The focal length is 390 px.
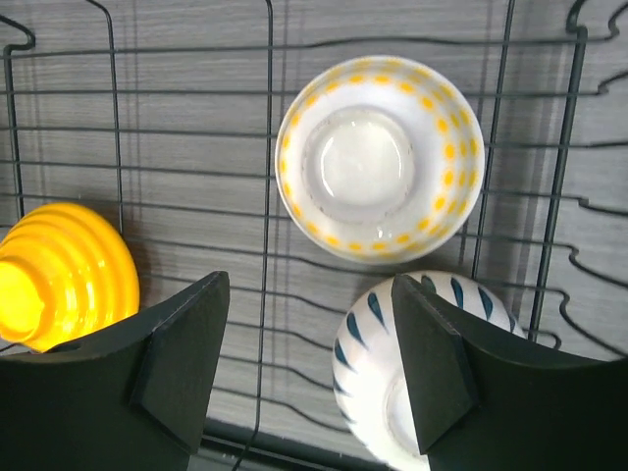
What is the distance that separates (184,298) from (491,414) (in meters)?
0.08

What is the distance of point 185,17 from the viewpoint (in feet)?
0.87

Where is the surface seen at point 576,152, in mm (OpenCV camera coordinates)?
(150, -47, 219)

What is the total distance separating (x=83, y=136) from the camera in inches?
12.04

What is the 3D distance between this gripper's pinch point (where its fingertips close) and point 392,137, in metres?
0.07

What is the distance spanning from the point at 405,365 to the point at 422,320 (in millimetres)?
28

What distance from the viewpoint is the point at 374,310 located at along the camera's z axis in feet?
0.66

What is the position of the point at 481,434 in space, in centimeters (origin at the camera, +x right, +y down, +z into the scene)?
(3.1, 3.7, 7.0)

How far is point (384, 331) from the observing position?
190 mm

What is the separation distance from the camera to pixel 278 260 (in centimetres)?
28.0

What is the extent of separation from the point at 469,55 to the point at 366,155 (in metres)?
0.11

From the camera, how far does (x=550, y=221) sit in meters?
0.23

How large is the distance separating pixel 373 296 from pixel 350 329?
22 millimetres

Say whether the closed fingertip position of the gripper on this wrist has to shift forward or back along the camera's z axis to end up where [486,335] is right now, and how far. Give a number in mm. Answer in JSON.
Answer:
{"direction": "back", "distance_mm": 65}

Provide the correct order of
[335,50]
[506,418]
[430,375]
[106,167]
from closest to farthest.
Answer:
1. [506,418]
2. [430,375]
3. [335,50]
4. [106,167]

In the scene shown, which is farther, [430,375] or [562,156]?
[562,156]

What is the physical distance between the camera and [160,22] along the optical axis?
0.892ft

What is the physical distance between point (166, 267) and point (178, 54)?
0.525ft

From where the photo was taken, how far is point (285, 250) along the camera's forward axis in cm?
27.7

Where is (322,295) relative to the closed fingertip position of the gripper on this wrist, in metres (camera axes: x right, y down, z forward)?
(0.008, 0.025, 0.126)

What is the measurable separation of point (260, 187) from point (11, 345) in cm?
30.1

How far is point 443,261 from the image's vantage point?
0.25 meters

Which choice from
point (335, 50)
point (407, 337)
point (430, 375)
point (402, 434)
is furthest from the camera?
point (335, 50)

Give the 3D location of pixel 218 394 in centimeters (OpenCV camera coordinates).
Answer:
(-8.0, 13.2, 31.5)

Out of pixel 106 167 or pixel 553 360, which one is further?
pixel 106 167

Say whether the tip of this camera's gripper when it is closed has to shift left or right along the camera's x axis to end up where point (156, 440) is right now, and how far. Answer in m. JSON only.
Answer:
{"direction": "left", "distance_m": 0.032}

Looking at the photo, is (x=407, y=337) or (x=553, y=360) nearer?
(x=553, y=360)
